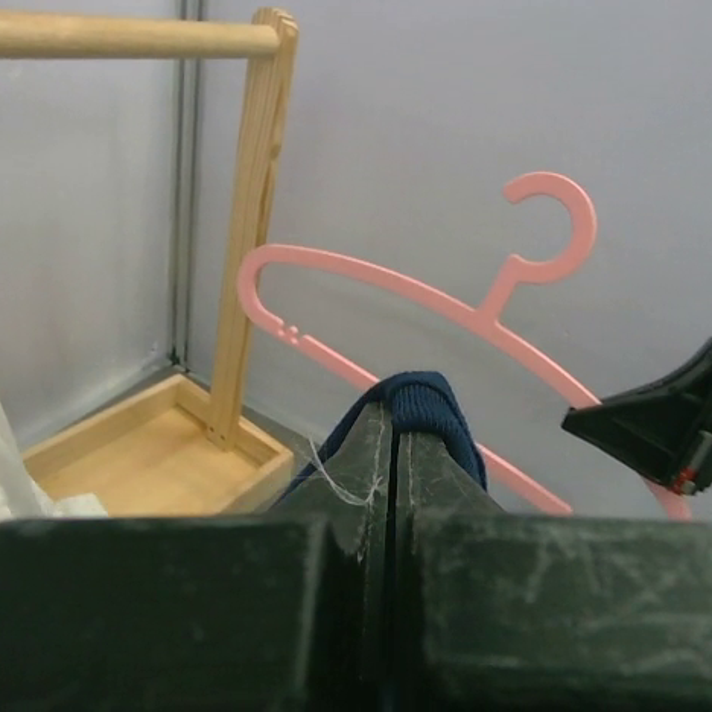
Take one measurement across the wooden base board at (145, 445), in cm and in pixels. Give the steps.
Real size ≈ 30.3 cm
Endpoints: (40, 445), (282, 445)
Size in pixels = 282 − 40 = 242 px
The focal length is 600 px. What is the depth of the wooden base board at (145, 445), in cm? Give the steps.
Depth = focal length × real size ÷ size in pixels = 600 × 30.3 ÷ 242 = 75.1 cm
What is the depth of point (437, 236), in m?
0.774
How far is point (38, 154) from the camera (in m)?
0.668
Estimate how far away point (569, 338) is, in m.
0.757
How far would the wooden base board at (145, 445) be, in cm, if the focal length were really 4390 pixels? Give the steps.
Depth = focal length × real size ÷ size in pixels = 4390 × 30.3 ÷ 242 = 549.7 cm
